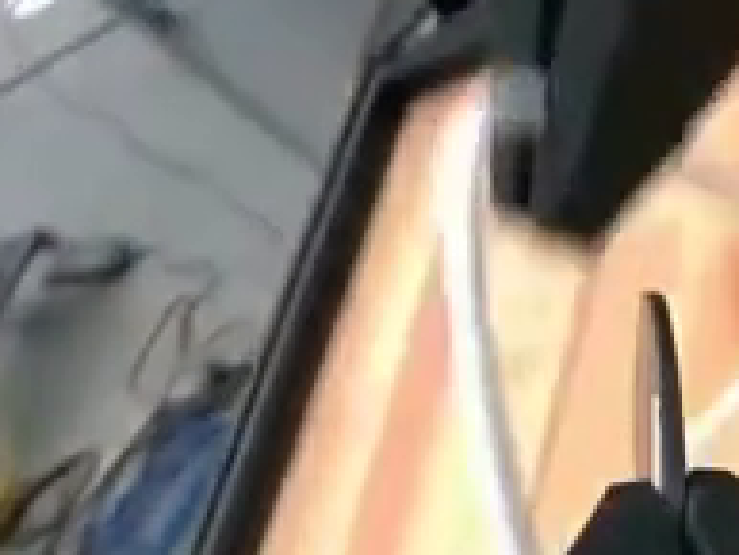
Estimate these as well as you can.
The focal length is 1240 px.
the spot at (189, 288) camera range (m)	2.49
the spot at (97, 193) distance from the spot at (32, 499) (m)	0.92
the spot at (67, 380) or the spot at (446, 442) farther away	spot at (67, 380)
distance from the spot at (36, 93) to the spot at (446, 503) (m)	3.70
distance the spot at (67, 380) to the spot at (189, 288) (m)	0.37
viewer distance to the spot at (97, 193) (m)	3.13
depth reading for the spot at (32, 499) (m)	2.45
